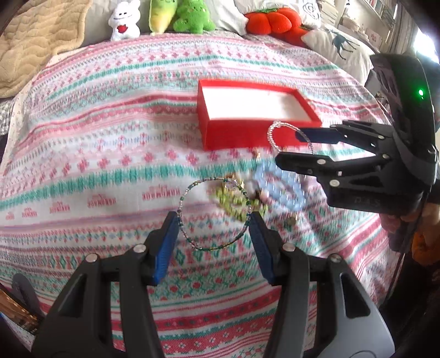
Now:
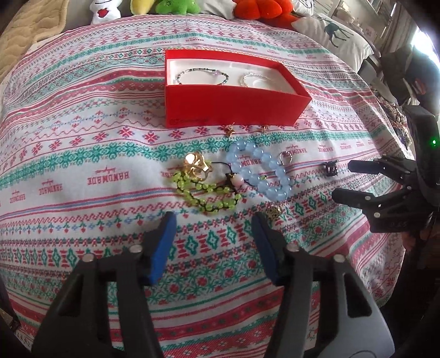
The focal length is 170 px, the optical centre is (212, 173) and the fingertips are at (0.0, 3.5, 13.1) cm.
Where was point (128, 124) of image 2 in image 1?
[172, 146]
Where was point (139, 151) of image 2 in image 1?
[186, 172]
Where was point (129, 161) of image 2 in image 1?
[179, 180]
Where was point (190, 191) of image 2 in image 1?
[229, 204]
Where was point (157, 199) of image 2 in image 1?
[205, 211]
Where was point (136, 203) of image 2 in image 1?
[187, 214]
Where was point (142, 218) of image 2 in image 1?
[193, 227]
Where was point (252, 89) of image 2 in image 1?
[274, 119]
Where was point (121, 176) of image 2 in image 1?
[173, 192]
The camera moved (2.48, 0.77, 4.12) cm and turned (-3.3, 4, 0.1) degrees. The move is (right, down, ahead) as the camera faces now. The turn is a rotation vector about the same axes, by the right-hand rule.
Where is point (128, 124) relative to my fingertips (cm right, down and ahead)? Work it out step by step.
Same point in image 1: (172, 146)
Lens distortion: too large to triangulate
Estimated depth ≈ 15.8 cm
Right of the camera ≈ -8.9 cm
Down from the camera ≈ -5.2 cm
Offset = (right, down, depth) - fingertips = (-8.9, -5.2, 15.8) - (0.0, 3.5, 13.1) = (-8.9, -8.7, 2.7) cm
Is that point where the fingertips would close? no
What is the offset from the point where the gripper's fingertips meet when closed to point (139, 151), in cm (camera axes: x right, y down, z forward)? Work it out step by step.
Same point in image 1: (186, 172)
Lens distortion: too large to triangulate
Estimated depth ≈ 14.5 cm
Right of the camera ≈ -6.7 cm
Down from the camera ≈ -2.0 cm
Offset = (right, down, depth) - fingertips = (-6.7, -2.0, 14.5) - (0.0, 3.5, 13.1) = (-6.7, -5.5, 1.4) cm
Is that point where the fingertips would close? no
